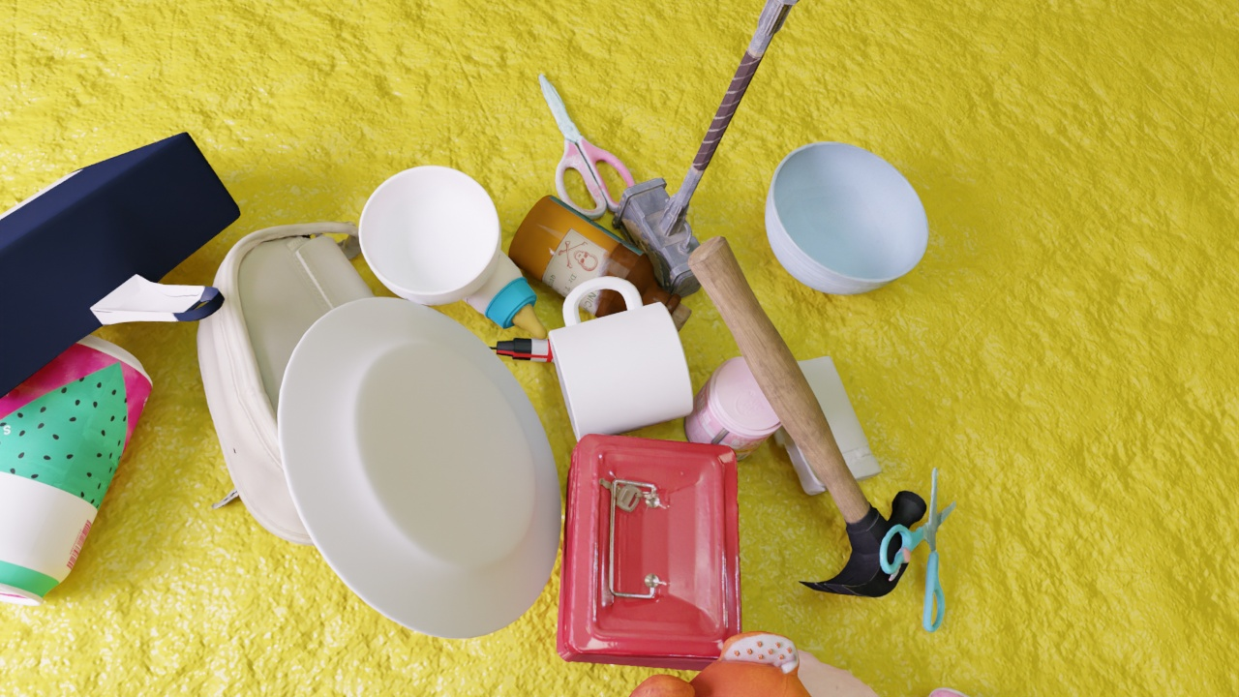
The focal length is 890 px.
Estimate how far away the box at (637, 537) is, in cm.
64.4
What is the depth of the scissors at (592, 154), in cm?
83.8
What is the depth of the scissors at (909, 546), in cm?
71.2
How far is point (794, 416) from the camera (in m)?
0.644
